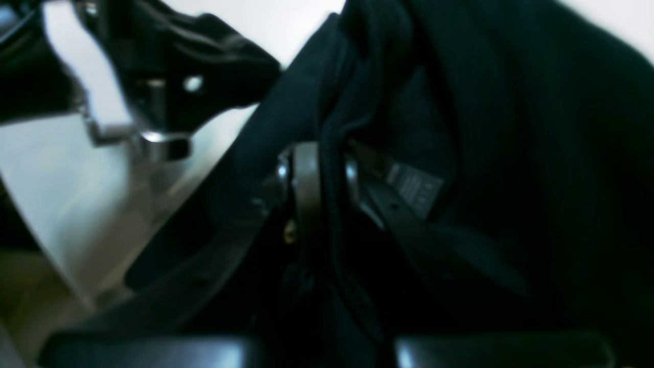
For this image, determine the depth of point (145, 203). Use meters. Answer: Approximately 0.200 m.
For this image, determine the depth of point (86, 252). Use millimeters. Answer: 196 mm from the camera.
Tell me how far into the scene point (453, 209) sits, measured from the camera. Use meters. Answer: Close to 0.152 m.
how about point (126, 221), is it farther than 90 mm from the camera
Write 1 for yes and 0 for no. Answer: 1
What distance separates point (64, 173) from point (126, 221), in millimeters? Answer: Looks like 73 mm.
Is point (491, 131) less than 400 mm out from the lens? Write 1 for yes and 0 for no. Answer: 1
